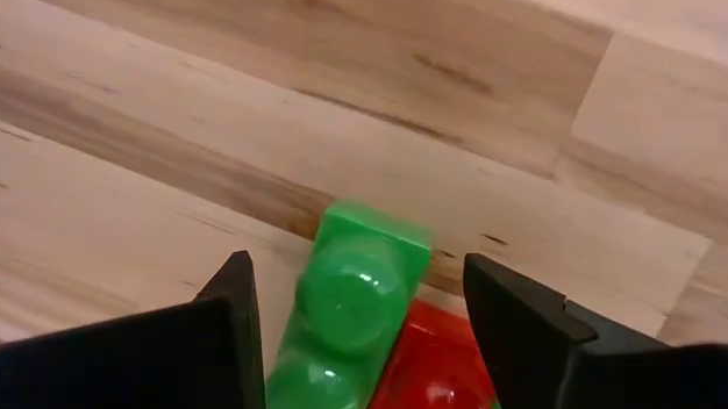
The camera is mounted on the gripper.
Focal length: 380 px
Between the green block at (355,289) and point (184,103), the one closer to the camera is the green block at (355,289).
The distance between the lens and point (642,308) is 4.4 in.
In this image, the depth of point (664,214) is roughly 4.2 in.
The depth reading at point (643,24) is 3.9 in.
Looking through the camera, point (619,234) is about 4.3 in away.
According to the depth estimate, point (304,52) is 4.5 in from the camera.
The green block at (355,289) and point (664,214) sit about 3.6 in from each other.
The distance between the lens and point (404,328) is 4.1 in.
